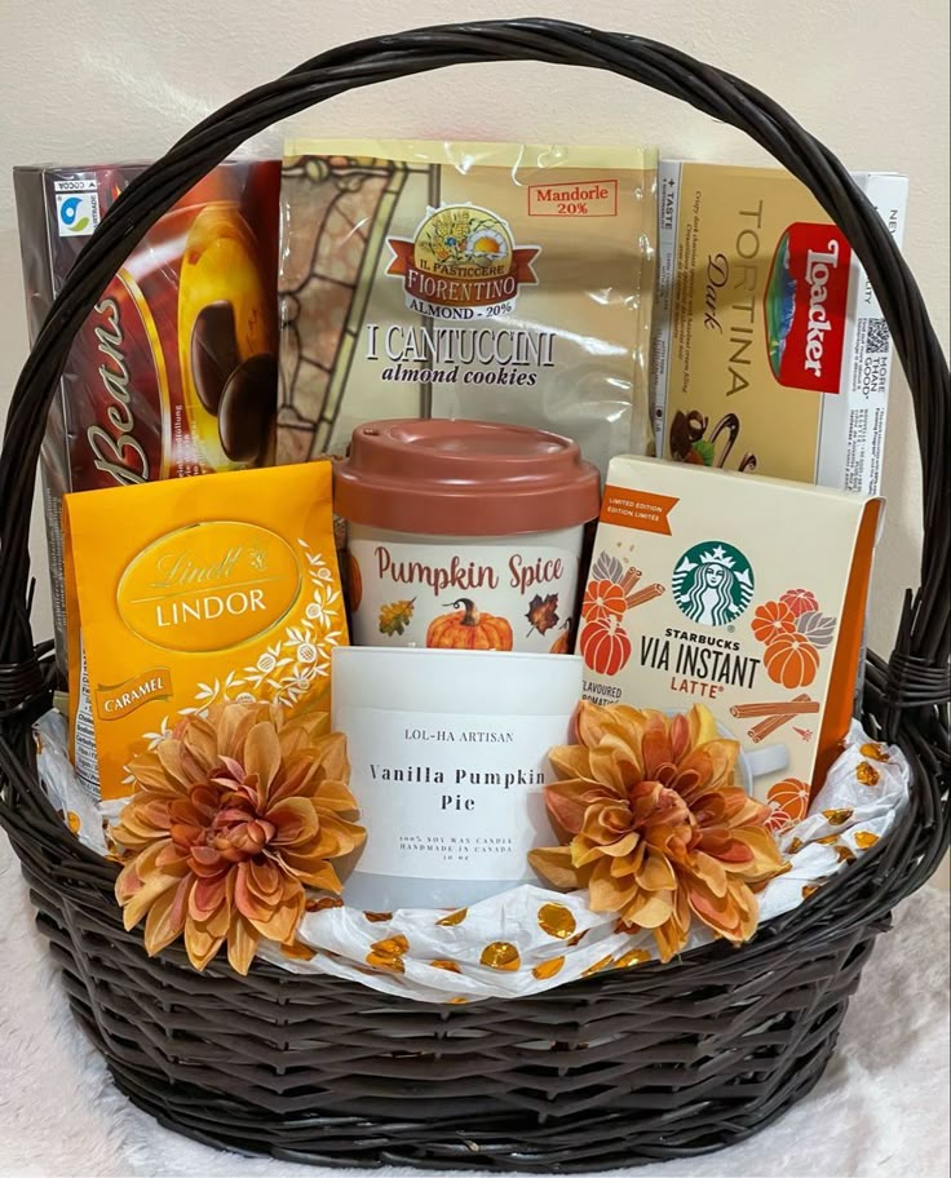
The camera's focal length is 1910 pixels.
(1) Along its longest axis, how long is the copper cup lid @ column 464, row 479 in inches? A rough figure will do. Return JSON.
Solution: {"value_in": 4}
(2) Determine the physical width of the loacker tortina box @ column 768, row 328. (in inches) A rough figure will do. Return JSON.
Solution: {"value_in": 3}
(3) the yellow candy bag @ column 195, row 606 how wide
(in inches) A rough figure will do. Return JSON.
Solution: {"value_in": 4}
